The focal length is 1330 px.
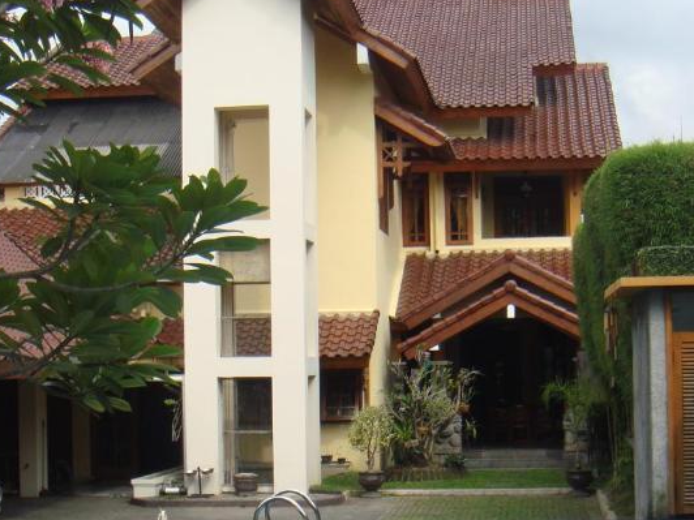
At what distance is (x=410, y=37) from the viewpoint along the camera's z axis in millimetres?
31322

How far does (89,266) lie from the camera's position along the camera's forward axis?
282 inches

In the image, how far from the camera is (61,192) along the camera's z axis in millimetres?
7491

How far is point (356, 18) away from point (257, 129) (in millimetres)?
2515

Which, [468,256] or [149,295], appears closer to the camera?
[149,295]

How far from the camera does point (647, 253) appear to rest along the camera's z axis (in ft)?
46.4

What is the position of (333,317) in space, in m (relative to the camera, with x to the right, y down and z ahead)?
(-0.23, 0.98, 22.82)

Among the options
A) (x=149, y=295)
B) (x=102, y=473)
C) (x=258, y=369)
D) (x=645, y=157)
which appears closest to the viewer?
(x=149, y=295)

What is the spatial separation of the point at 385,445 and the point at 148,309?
181 inches

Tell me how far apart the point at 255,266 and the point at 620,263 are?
6.98 metres

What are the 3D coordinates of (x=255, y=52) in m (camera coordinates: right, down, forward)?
(-1.40, -3.16, 20.63)

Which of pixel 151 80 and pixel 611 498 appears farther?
pixel 151 80

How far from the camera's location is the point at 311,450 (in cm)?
2040

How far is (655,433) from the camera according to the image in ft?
46.1

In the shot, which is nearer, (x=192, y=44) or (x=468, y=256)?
(x=192, y=44)

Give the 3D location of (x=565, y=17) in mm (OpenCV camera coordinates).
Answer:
(5115, -5659, 31605)

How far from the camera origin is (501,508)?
17849 millimetres

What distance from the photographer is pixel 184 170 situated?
21.0 meters

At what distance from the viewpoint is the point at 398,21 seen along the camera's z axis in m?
32.4

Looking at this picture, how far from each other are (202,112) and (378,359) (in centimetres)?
566

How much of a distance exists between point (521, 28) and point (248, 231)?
42.7 feet

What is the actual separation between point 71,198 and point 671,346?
8436 millimetres

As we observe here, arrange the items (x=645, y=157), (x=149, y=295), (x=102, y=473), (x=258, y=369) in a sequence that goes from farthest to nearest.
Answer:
1. (x=102, y=473)
2. (x=258, y=369)
3. (x=645, y=157)
4. (x=149, y=295)
